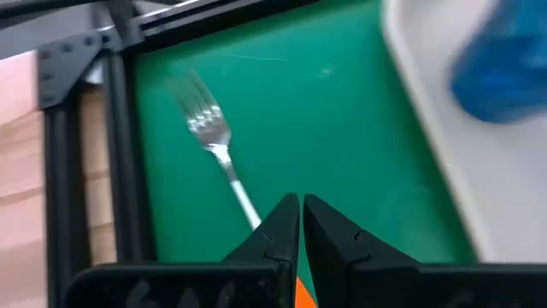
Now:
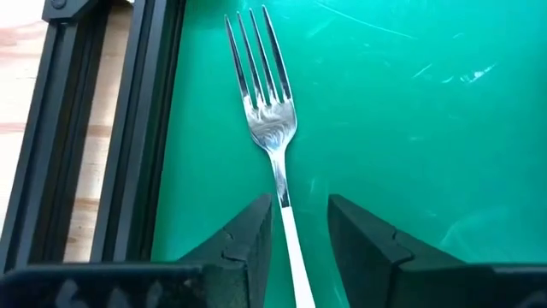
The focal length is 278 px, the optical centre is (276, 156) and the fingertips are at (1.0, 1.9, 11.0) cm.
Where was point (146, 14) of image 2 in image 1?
[111, 88]
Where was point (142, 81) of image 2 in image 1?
[122, 132]
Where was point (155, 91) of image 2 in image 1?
[131, 136]
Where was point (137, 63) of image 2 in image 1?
[114, 121]
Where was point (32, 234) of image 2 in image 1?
[69, 258]
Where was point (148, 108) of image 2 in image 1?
[130, 149]
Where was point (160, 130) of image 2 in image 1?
[138, 160]
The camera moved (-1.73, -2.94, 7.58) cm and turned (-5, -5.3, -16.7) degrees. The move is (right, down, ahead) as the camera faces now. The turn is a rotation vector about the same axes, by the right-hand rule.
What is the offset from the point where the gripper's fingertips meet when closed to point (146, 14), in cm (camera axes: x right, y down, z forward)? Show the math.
Same point in image 1: (111, 88)
Lens distortion: small
Corrected for the turn = (111, 88) rotated by (5, 5.3, 16.7) degrees = (168, 25)
Parallax in x = 168 - 146 = 22 px
Pixels from centre = 168 - 276 = -108 px
Depth = (focal length · move right - pixels from centre · move ahead) / parallax = (278 · (-1.73) - (-108) · 7.58) / 22 = (-480.94 - (-818.64)) / 22 = 337.7 / 22 = 15.3 cm
Right of the camera ≈ -7.3 cm
Down from the camera ≈ -7.9 cm
From the fingertips = (right, down, depth) - fingertips = (-7.3, -7.9, 15.3) - (1.0, 1.9, 11.0) = (-8.3, -9.8, 4.3) cm
Would closing now pinch that exact spot? no
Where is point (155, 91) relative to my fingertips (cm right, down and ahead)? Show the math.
Same point in image 1: (131, 136)
Lens distortion: small
Corrected for the turn = (131, 136) rotated by (5, 5.3, 16.7) degrees = (175, 77)
Parallax in x = 175 - 155 = 20 px
Pixels from centre = 175 - 276 = -101 px
Depth = (focal length · move right - pixels from centre · move ahead) / parallax = (278 · (-1.73) - (-101) · 7.58) / 20 = (-480.94 - (-765.58)) / 20 = 284.64 / 20 = 14.2 cm
Right of the camera = (x - centre x) · depth / focal length = (155 - 276) · 14.2 / 278 = -6.2 cm
Down from the camera = (y - centre y) · depth / focal length = (91 - 156) · 14.2 / 278 = -3.3 cm
From the fingertips = (right, down, depth) - fingertips = (-6.2, -3.3, 14.2) - (1.0, 1.9, 11.0) = (-7.2, -5.2, 3.2) cm
Would closing now pinch that exact spot? no
